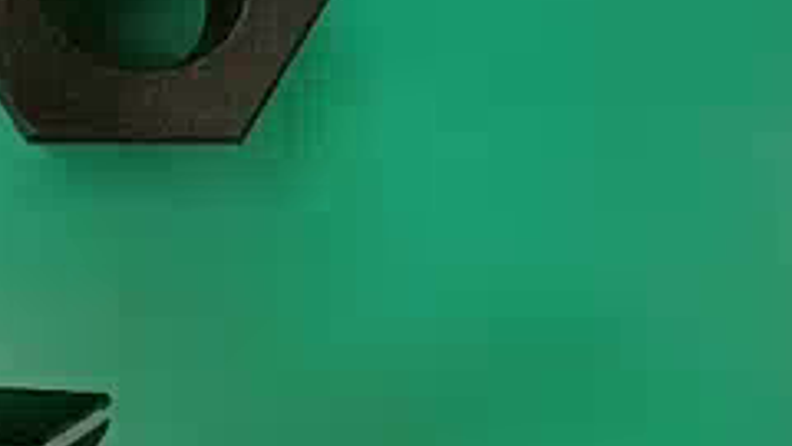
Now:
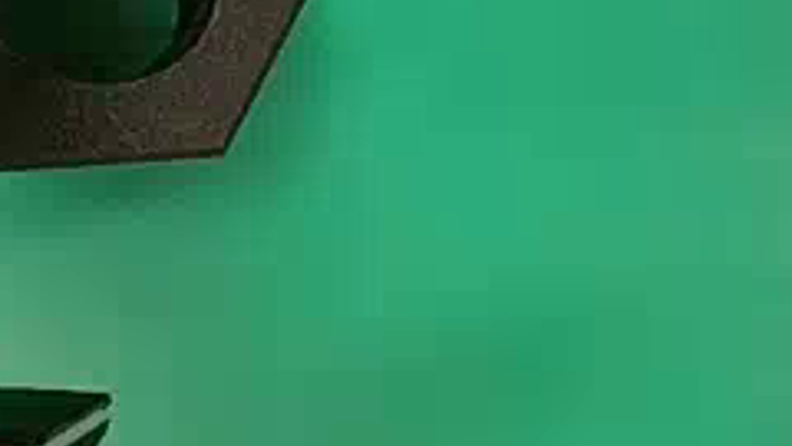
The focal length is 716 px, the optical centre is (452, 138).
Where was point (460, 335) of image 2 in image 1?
[490, 313]
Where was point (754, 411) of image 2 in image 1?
[758, 385]
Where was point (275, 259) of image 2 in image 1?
[326, 244]
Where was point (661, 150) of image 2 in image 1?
[667, 142]
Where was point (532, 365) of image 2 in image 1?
[555, 341]
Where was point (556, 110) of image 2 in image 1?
[571, 106]
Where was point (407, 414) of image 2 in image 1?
[445, 386]
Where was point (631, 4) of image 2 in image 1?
[637, 8]
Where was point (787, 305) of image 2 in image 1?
[786, 285]
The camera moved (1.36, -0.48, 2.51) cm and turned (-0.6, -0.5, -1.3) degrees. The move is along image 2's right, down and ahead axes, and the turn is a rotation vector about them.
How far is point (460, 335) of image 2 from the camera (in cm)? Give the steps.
Match in image 1: (490, 313)
Lens distortion: small
Corrected for the turn = (490, 313) rotated by (0.6, 0.5, 1.3) degrees = (492, 306)
Disparity in x = 492 - 460 = 32 px
Pixels from centre = 492 - 452 = 40 px
Depth = (focal length · move right - pixels from centre · move ahead) / disparity = (716 · 1.36 - 40 · 2.51) / 32 = (973.76 - 100.4) / 32 = 873.36 / 32 = 27.3 cm
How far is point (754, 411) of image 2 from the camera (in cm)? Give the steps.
Match in image 1: (758, 385)
Lens distortion: small
Corrected for the turn = (758, 385) rotated by (0.6, 0.5, 1.3) degrees = (759, 384)
Disparity in y = 384 - 411 = -27 px
Pixels from centre = 384 - 138 = 246 px
Depth = (focal length · move down - pixels from centre · move ahead) / disparity = (716 · (-0.48) - 246 · 2.51) / (-27) = (-343.68 - 617.46) / (-27) = -961.14 / (-27) = 35.6 cm
